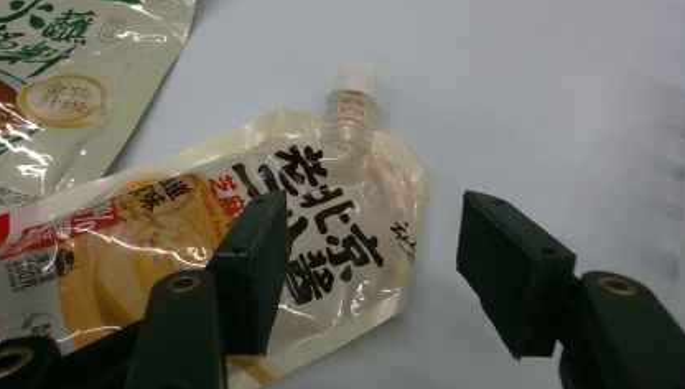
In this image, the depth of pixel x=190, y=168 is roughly 143 mm.
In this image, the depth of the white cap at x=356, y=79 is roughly 174 mm.
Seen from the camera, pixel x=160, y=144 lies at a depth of 149 mm.
